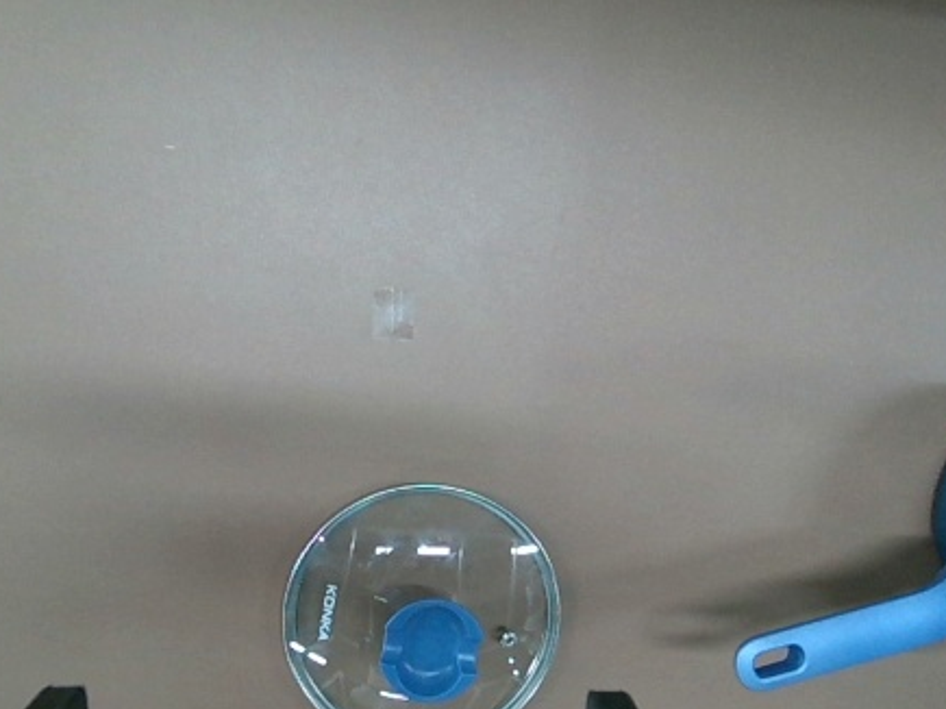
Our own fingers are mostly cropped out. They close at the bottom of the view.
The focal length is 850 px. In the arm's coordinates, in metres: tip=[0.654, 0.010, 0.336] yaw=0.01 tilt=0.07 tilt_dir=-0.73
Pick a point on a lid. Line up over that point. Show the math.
Lid: at (422, 605)
Where the gripper would land: (345, 413)
Offset right in the image ≈ 0.040 m
Offset up in the image ≈ -0.099 m
Image right, in the arm's axes = (cos(yaw), sin(yaw)) = (cos(0.01), sin(0.01)) = (1.000, 0.010)
Image up, in the arm's axes = (-sin(yaw), cos(yaw)) = (-0.010, 1.000)
Move = offset right · image right + offset up · image up = 0.040 · (1.000, 0.010) + (-0.099) · (-0.010, 1.000) = (0.041, -0.099) m
Target = tip + move = (0.654, 0.010) + (0.041, -0.099) = (0.695, -0.089) m
Length of the move = √(0.041² + (-0.099)²) = 0.107 m
Lined up before the move (within 0.02 m)? 0.107 ≥ 0.02, so no
